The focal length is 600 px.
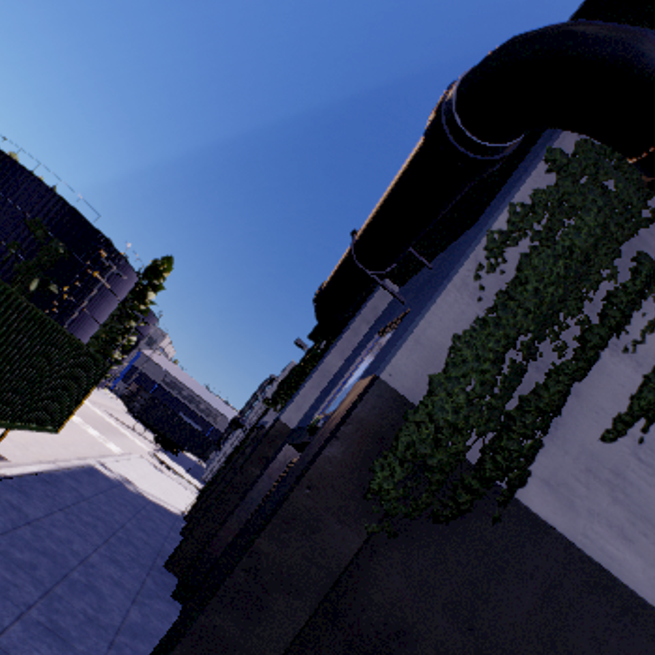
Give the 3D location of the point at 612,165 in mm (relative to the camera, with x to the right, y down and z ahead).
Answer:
(3168, -1742, 7299)

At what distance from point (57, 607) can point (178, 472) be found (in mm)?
36901

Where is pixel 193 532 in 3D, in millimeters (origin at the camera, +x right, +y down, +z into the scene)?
(-3546, 5420, 14930)

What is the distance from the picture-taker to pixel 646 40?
647 cm

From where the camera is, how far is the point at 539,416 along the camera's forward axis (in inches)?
275

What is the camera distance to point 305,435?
12.4 metres

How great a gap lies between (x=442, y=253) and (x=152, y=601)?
9804mm

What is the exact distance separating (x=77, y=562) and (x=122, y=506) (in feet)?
25.9

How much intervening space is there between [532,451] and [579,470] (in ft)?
2.15

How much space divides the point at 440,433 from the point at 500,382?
88cm

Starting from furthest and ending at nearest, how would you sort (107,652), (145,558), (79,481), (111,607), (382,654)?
1. (79,481)
2. (145,558)
3. (111,607)
4. (107,652)
5. (382,654)

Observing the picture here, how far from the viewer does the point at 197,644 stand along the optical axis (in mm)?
5449

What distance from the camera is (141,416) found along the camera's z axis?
54361 millimetres

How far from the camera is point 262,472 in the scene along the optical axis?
14.8 m

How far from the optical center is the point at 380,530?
5.88 metres

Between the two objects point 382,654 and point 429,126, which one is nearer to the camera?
point 382,654

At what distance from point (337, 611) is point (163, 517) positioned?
16985mm

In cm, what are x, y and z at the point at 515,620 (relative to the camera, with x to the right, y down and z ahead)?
(214, 337, 659)

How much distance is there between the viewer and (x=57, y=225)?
169ft

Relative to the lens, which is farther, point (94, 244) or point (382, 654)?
point (94, 244)

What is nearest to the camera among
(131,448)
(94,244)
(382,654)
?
(382,654)

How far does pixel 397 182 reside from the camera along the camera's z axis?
1037 centimetres

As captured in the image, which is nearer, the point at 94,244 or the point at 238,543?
the point at 238,543
